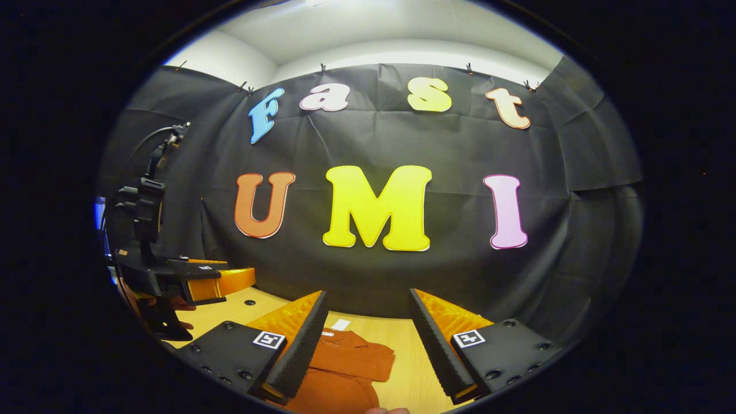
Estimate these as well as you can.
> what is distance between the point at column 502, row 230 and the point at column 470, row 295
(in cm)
30.1 centimeters
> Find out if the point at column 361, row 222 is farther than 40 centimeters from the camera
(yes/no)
yes
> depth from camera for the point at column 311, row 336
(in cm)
8.4 centimeters
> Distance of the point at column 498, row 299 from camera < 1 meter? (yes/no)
yes
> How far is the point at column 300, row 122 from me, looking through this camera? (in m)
0.678 meters
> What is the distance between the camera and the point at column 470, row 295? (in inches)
22.0 inches
